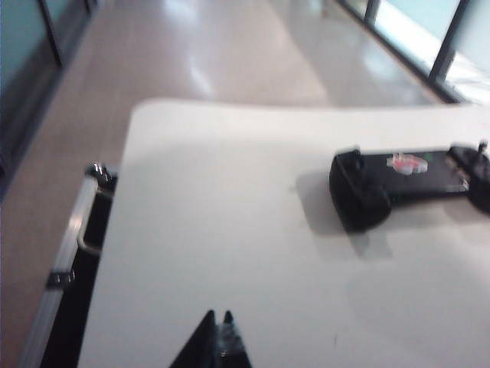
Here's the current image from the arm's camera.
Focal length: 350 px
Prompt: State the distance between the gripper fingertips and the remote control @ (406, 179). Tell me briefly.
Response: Roughly 388mm.

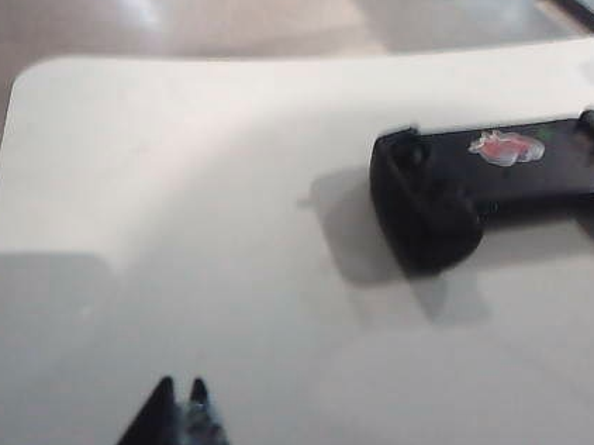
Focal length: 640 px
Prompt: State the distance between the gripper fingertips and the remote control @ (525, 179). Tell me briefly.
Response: Roughly 397mm.

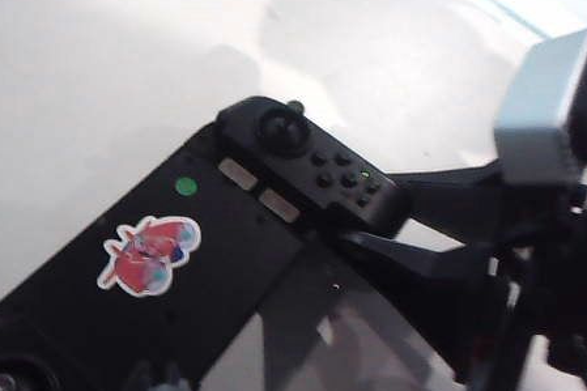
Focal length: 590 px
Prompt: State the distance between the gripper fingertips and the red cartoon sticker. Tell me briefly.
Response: Roughly 172mm.

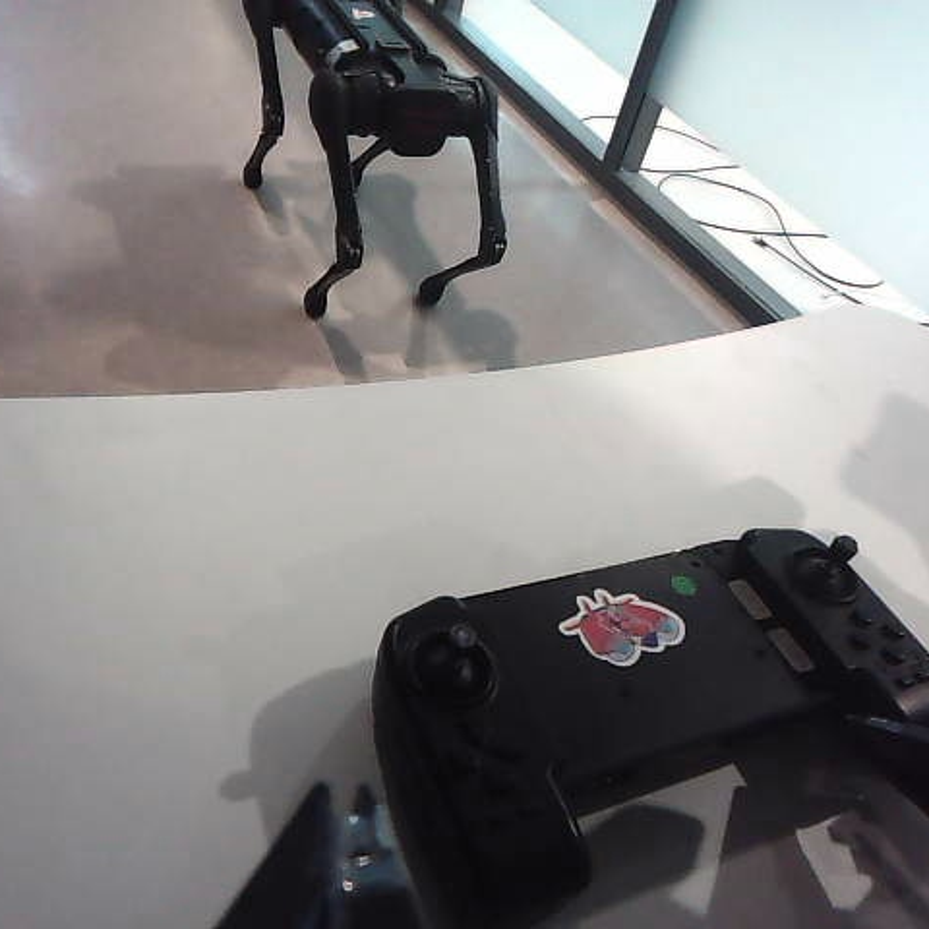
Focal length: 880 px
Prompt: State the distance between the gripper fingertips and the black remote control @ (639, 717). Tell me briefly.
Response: Roughly 249mm.

